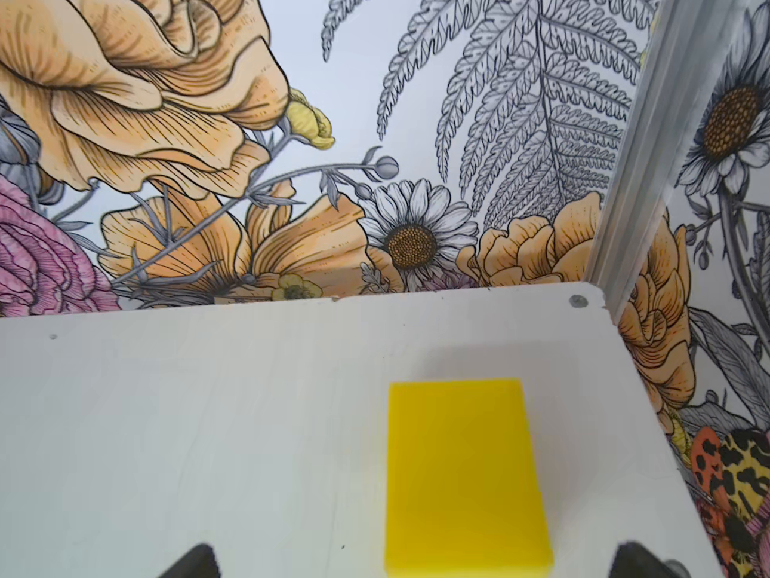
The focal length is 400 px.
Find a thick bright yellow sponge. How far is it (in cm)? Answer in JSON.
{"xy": [463, 477], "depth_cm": 18.2}
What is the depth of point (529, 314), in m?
0.276
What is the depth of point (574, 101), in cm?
33.0
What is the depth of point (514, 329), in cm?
26.9
